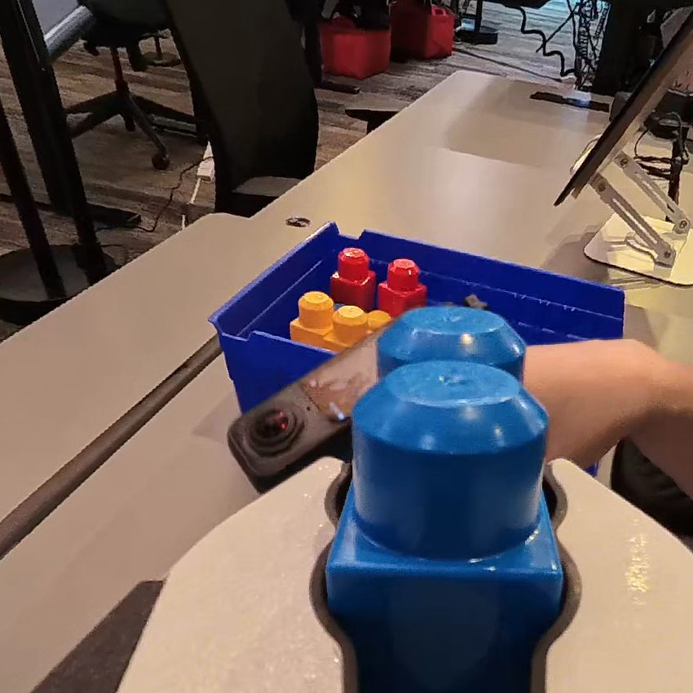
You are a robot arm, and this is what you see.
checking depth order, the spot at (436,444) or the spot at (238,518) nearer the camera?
spot at (436,444)

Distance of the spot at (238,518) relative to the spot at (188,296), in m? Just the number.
0.67

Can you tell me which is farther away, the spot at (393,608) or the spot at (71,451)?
spot at (71,451)

